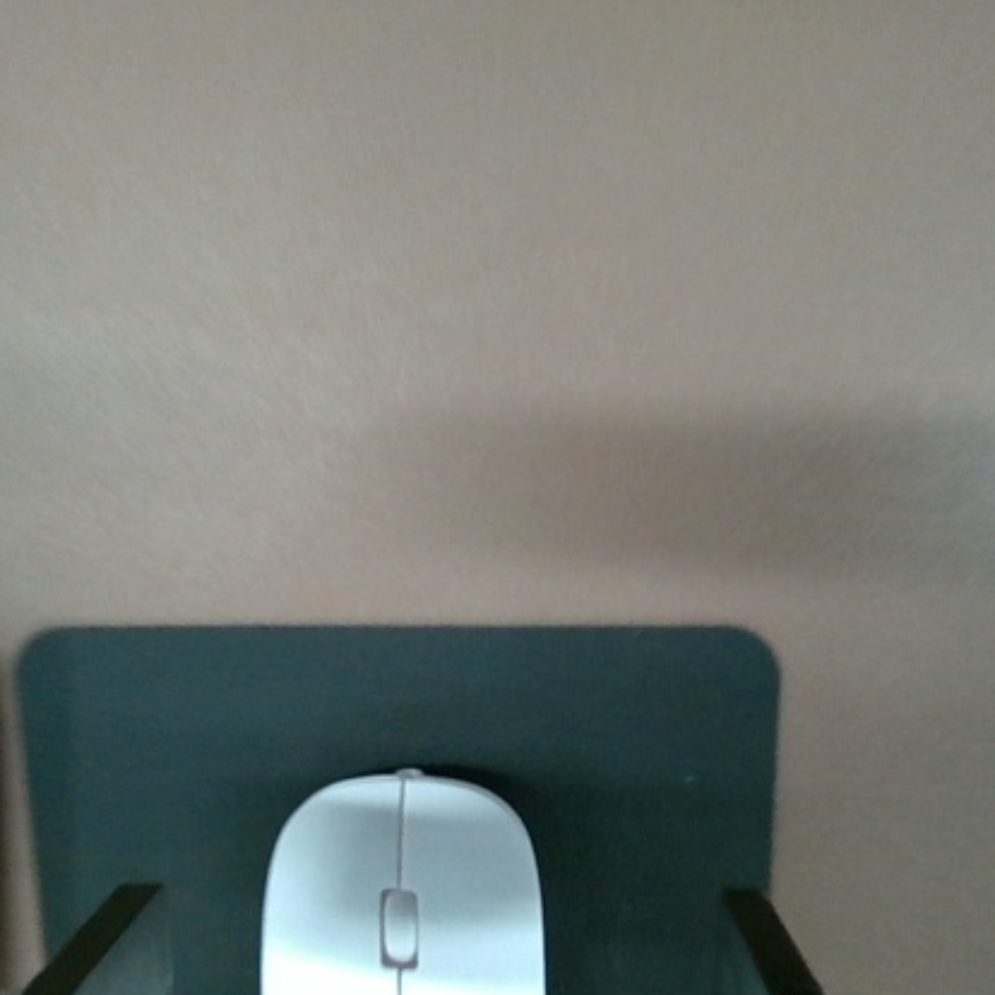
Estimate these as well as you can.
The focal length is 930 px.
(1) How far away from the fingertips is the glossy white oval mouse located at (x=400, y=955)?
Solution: 2.5 centimetres from the fingertips.
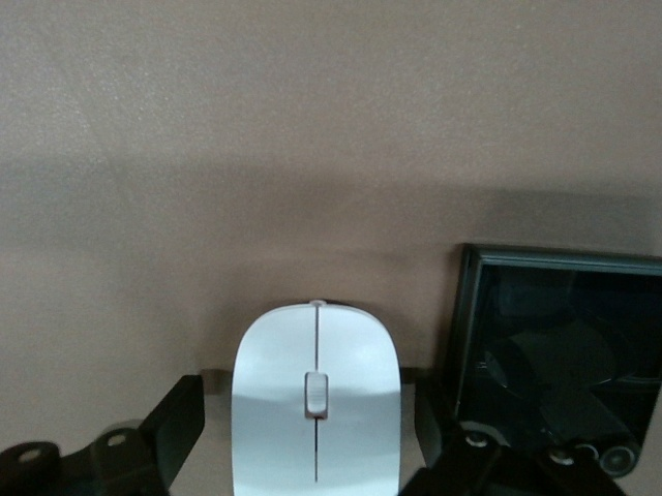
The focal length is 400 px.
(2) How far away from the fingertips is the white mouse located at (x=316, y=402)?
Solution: 4.0 centimetres from the fingertips.
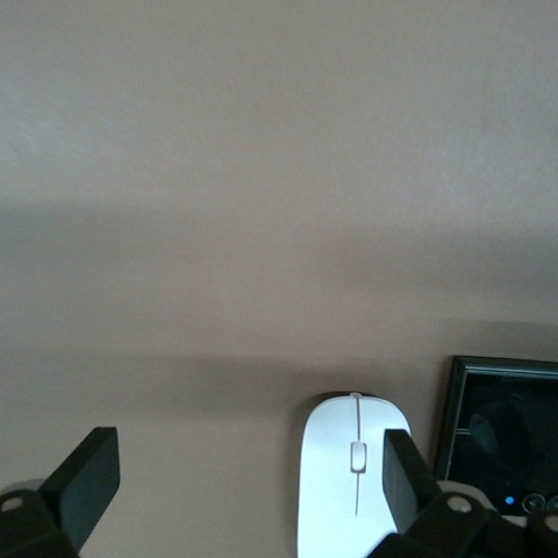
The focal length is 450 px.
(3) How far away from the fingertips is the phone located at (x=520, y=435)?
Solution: 15.0 centimetres from the fingertips.
